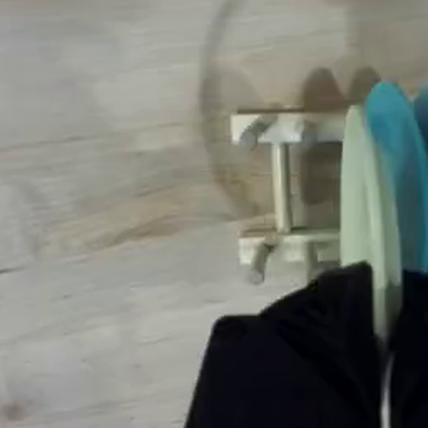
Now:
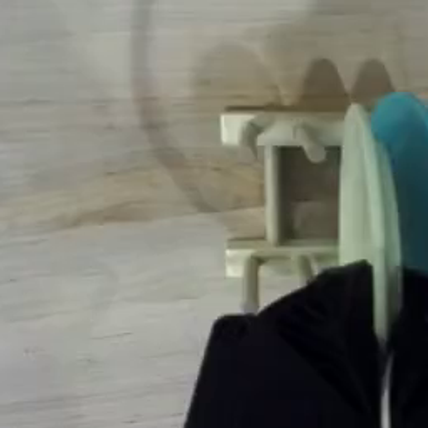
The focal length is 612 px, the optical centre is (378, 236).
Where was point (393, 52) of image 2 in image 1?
[381, 61]
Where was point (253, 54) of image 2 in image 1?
[256, 76]
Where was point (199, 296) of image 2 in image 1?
[227, 299]
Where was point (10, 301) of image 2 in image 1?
[66, 315]
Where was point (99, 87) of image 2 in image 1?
[128, 119]
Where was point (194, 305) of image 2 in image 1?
[226, 307]
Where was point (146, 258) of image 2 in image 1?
[180, 267]
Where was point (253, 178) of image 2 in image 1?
[267, 186]
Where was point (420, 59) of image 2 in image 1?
[406, 64]
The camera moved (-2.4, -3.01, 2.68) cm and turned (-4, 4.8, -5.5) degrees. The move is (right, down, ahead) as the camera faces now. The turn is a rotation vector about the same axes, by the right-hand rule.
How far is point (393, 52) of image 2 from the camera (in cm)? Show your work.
In image 1: (381, 61)
Lens distortion: small
Without the rotation = (381, 61) rotated by (4, -4.8, 5.5) degrees = (348, 12)
Disparity in x = 348 - 393 = -45 px
Pixels from centre = 348 - 378 = -30 px
Depth = (focal length * move right - pixels from centre * move ahead) / disparity = (612 * (-2.4) - (-30) * 2.68) / (-45) = (-1468.8 - (-80.4)) / (-45) = -1388.4 / (-45) = 30.9 cm
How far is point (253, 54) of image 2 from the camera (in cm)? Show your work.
In image 1: (256, 76)
Lens distortion: small
Without the rotation = (256, 76) rotated by (4, -4.8, 5.5) degrees = (217, 12)
Disparity in y = 12 - 54 = -42 px
Pixels from centre = 12 - 236 = -224 px
Depth = (focal length * move down - pixels from centre * move ahead) / disparity = (612 * (-3.01) - (-224) * 2.68) / (-42) = (-1842.12 - (-600.32)) / (-42) = -1241.8 / (-42) = 29.6 cm
